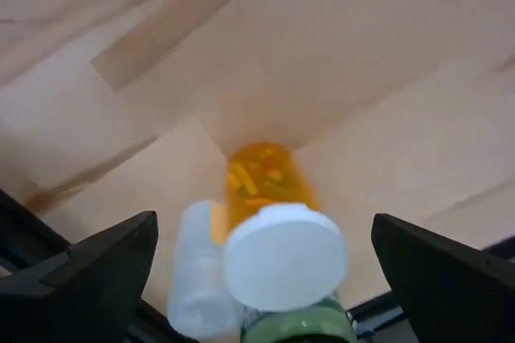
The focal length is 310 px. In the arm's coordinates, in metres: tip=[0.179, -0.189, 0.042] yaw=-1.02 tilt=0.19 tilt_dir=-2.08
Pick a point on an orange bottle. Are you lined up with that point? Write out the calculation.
Orange bottle: pixel (261, 186)
Spot straight below the gripper: (271, 227)
Offset right in the image: about 0.002 m
Offset up in the image: about -0.003 m
Image right, in the arm's axes = (cos(yaw), sin(yaw)) = (cos(-1.02), sin(-1.02)) = (0.523, -0.852)
Image up, in the arm's axes = (-sin(yaw), cos(yaw)) = (0.852, 0.523)
Move = offset right * image right + offset up * image up = 0.002 * (0.523, -0.852) + (-0.003) * (0.852, 0.523) = (-0.002, -0.003) m
Goal = tip + move = (0.179, -0.189) + (-0.002, -0.003) = (0.177, -0.192) m
Length of the move = sqrt((-0.002)^2 + (-0.003)^2) = 0.004 m
Lined up (within 0.02 m)? 0.004 < 0.02, so yes
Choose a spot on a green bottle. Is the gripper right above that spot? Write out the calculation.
Green bottle: pixel (298, 323)
Spot straight below the gripper: (271, 227)
Offset right in the image: about 0.015 m
Offset up in the image: about -0.055 m
Image right, in the arm's axes = (cos(yaw), sin(yaw)) = (cos(-1.02), sin(-1.02)) = (0.523, -0.852)
Image up, in the arm's axes = (-sin(yaw), cos(yaw)) = (0.852, 0.523)
Move = offset right * image right + offset up * image up = 0.015 * (0.523, -0.852) + (-0.055) * (0.852, 0.523) = (-0.039, -0.042) m
Goal = tip + move = (0.179, -0.189) + (-0.039, -0.042) = (0.140, -0.231) m
Length of the move = sqrt((-0.039)^2 + (-0.042)^2) = 0.057 m
Lined up (within 0.02 m)? 0.057 >= 0.02, so no
